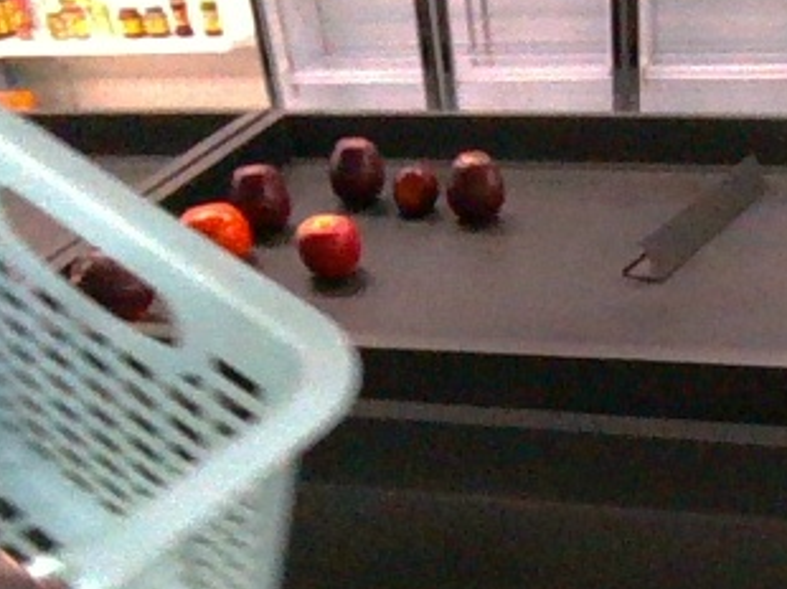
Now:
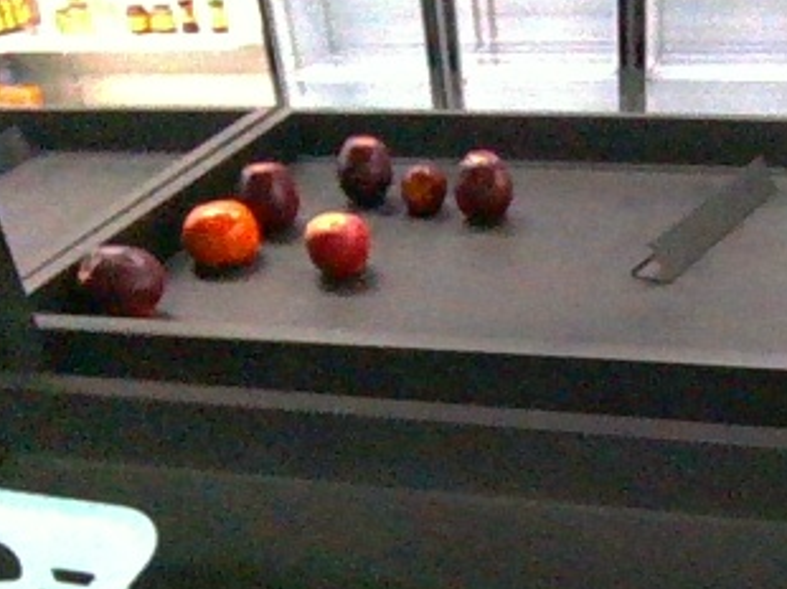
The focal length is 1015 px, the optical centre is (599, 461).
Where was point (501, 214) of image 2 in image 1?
[493, 214]
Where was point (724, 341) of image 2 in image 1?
[717, 340]
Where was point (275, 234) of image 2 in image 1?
[267, 236]
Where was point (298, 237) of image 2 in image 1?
[289, 239]
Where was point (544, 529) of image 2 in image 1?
[538, 529]
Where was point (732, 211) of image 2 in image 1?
[725, 210]
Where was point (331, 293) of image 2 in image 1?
[323, 294]
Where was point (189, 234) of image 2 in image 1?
hidden
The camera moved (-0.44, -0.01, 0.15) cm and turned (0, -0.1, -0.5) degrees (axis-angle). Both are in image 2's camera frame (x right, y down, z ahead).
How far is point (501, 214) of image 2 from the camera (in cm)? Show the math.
In image 1: (493, 214)
Lens distortion: small
Without the rotation = (493, 214) rotated by (0, 0.1, 0.5) degrees = (497, 213)
Shift in x = 497 - 501 = -4 px, too small to triangulate
Estimated depth ≈ 131.7 cm
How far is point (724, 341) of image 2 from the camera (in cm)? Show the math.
In image 1: (717, 340)
Lens distortion: small
Without the rotation = (717, 340) rotated by (0, 0.1, 0.5) degrees = (720, 341)
Shift in x = 720 - 724 = -4 px, too small to triangulate
Estimated depth ≈ 102.7 cm
